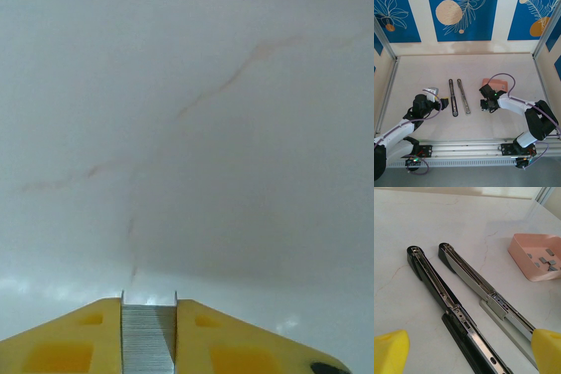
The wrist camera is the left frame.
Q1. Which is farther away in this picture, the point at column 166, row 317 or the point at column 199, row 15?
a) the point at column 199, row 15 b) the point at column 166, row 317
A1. a

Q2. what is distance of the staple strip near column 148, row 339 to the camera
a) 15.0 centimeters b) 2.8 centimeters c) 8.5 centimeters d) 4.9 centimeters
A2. c

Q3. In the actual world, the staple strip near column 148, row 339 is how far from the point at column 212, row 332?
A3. 1.7 centimeters.

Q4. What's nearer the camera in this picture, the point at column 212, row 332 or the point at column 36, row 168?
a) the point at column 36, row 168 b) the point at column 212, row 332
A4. b

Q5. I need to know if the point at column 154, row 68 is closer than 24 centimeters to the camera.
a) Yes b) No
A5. a

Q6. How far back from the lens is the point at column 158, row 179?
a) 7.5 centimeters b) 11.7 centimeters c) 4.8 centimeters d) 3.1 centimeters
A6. b

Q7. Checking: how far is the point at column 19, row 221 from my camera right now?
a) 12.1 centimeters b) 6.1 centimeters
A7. a

